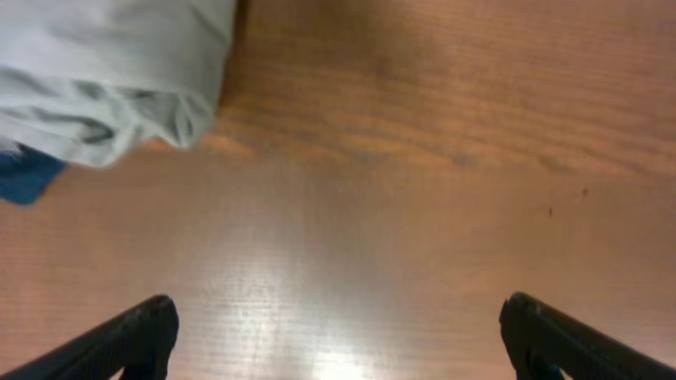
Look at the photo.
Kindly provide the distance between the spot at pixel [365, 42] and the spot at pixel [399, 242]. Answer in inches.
6.4 inches
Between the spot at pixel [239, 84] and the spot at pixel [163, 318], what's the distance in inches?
8.2 inches
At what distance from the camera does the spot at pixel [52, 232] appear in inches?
9.7 inches
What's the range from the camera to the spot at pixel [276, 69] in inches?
10.4 inches
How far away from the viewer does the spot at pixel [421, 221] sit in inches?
11.2 inches
